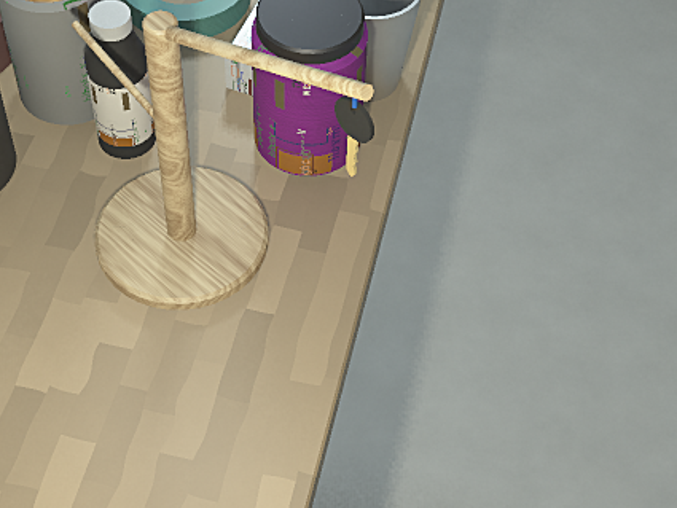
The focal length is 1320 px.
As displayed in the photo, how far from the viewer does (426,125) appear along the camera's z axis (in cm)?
191.9

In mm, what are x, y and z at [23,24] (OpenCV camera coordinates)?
(-232, -169, 978)

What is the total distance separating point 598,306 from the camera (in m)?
1.740

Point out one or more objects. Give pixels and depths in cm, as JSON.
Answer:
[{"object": "jar", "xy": [43, 10], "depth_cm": 96.3}]

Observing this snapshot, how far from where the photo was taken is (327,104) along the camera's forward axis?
3.201 feet

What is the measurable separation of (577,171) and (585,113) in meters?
0.113

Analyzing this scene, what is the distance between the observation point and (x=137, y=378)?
36.80 inches

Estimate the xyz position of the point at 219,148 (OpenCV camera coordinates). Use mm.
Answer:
(-96, -84, 1061)

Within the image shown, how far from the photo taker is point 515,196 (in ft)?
6.055

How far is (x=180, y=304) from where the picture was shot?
961mm

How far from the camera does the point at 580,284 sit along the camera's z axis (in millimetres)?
1761

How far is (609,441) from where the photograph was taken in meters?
1.622
